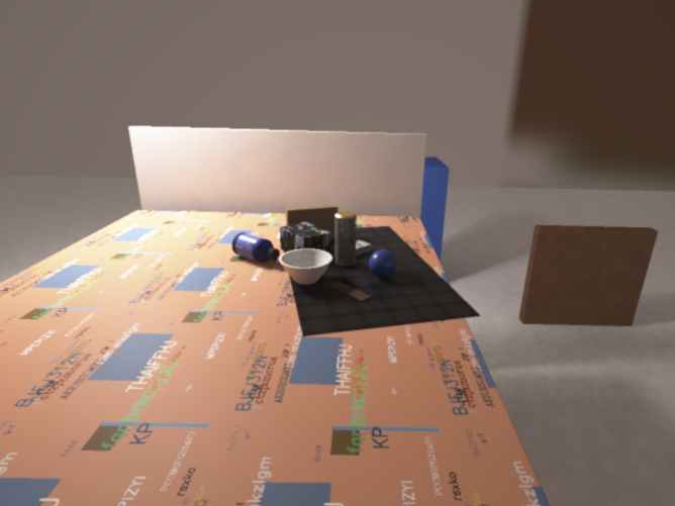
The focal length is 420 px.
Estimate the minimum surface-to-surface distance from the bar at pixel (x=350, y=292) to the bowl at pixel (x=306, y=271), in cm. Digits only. 3
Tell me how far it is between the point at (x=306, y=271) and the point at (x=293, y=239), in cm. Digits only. 21
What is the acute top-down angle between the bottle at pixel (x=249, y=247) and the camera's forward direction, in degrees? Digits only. 52
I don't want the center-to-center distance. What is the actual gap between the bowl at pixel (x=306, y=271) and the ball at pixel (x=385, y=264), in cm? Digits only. 9
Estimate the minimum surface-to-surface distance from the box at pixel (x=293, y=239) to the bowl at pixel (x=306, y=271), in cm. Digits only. 5
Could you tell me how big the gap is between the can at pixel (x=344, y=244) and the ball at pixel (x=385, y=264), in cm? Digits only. 6
